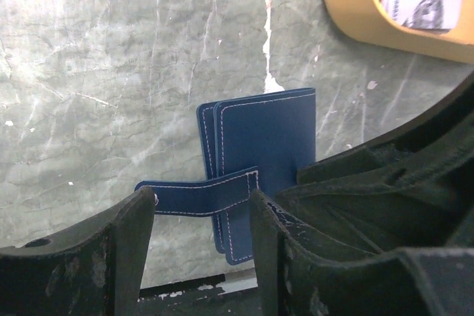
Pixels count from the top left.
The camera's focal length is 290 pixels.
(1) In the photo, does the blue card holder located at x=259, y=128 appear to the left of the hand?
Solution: No.
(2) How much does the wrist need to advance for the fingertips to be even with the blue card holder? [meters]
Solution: Roughly 0.039m.
